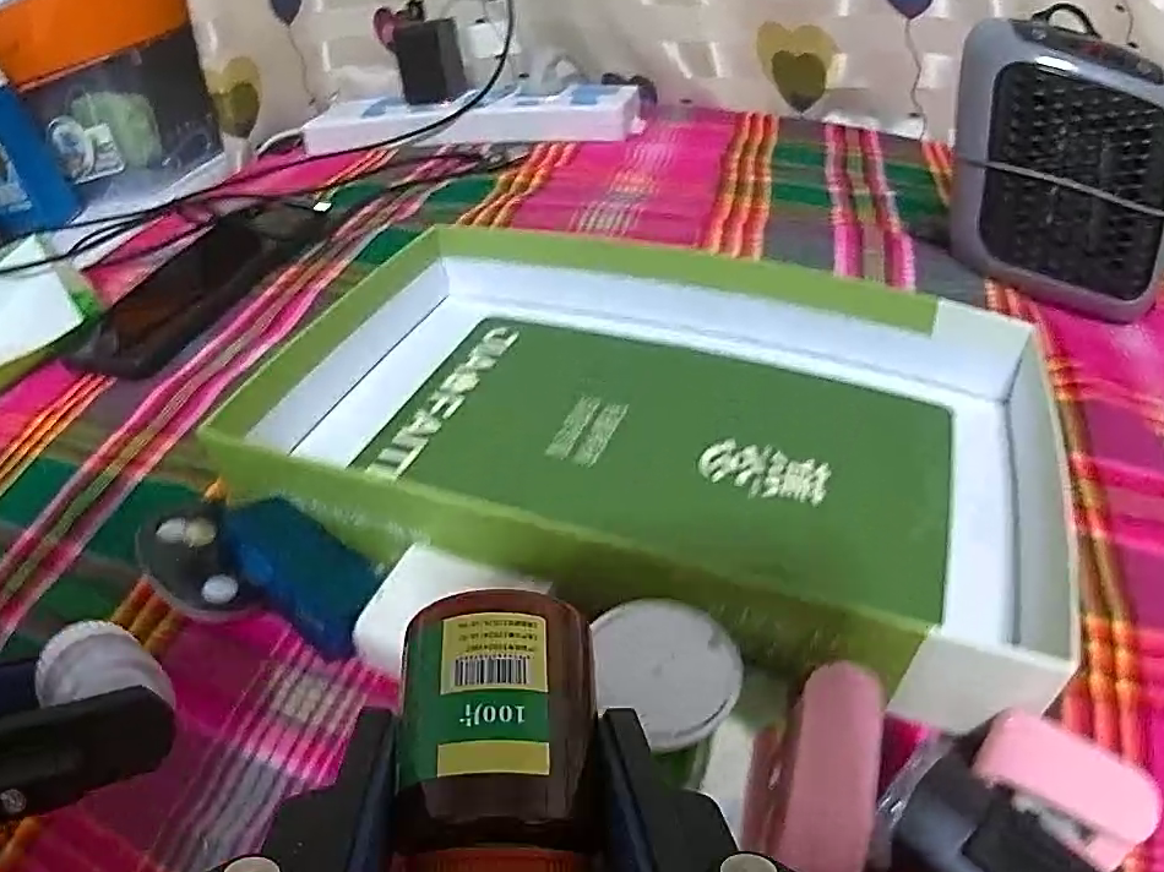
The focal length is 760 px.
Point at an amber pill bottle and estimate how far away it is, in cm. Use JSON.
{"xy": [498, 811], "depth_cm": 9.2}
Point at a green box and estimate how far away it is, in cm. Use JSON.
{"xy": [974, 646], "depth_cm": 13.1}
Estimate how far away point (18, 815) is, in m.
0.103
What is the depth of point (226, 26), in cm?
48.5
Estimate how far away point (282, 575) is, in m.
0.192
